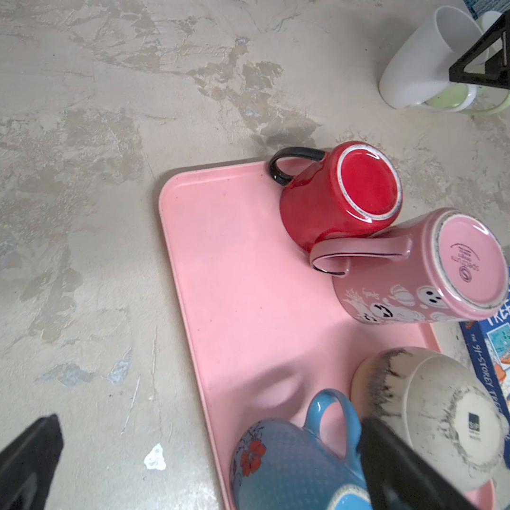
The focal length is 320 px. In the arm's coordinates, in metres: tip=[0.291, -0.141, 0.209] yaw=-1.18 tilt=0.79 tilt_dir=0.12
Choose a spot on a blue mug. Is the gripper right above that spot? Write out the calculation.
Blue mug: pixel (289, 476)
Spot straight below the gripper: (147, 351)
Gap right in the picture ≈ 0.089 m
Gap up in the picture ≈ -0.069 m
Picture right, in the arm's axes = (cos(yaw), sin(yaw)) = (cos(-1.18), sin(-1.18)) = (0.381, -0.925)
Picture up, in the arm's axes = (-sin(yaw), cos(yaw)) = (0.925, 0.381)
Move = gap right * picture right + gap up * picture up = 0.089 * (0.381, -0.925) + (-0.069) * (0.925, 0.381) = (-0.030, -0.109) m
Goal = tip + move = (0.291, -0.141) + (-0.030, -0.109) = (0.261, -0.250) m
Length of the move = sqrt((-0.030)^2 + (-0.109)^2) = 0.113 m
Lined up (within 0.02 m)? 0.113 >= 0.02, so no
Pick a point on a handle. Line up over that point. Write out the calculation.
Handle: pixel (292, 151)
Spot straight below the gripper: (147, 351)
Gap right in the picture ≈ 0.130 m
Gap up in the picture ≈ 0.173 m
Picture right, in the arm's axes = (cos(yaw), sin(yaw)) = (cos(-1.18), sin(-1.18)) = (0.381, -0.925)
Picture up, in the arm's axes = (-sin(yaw), cos(yaw)) = (0.925, 0.381)
Move = gap right * picture right + gap up * picture up = 0.130 * (0.381, -0.925) + 0.173 * (0.925, 0.381) = (0.210, -0.054) m
Goal = tip + move = (0.291, -0.141) + (0.210, -0.054) = (0.501, -0.195) m
Length of the move = sqrt(0.210^2 + (-0.054)^2) = 0.217 m
Lined up before moving (within 0.02 m)? 0.217 >= 0.02, so no
